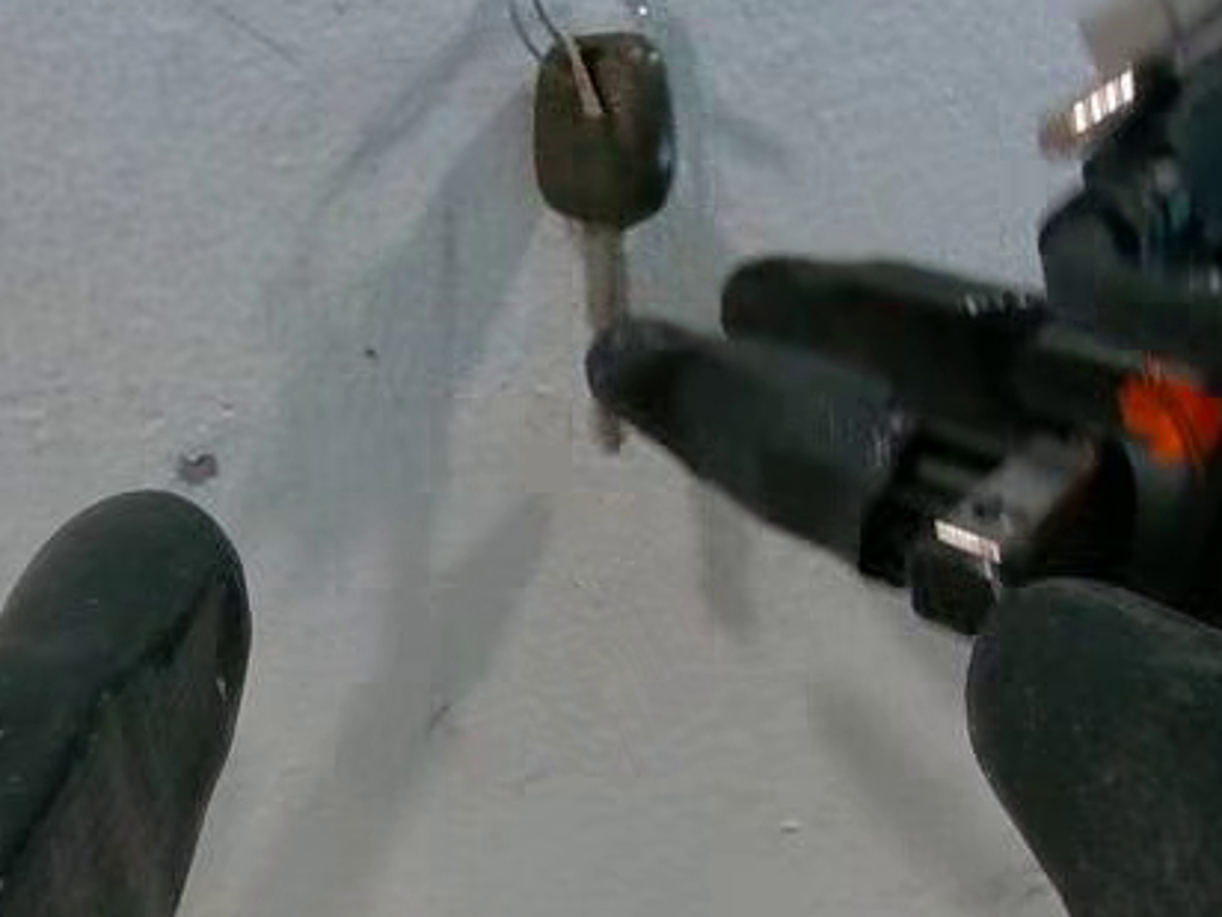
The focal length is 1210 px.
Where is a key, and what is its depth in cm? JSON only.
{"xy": [600, 117], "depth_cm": 22.6}
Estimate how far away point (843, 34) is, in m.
0.248
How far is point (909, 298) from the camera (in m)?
0.194
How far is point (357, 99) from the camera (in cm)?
23.0
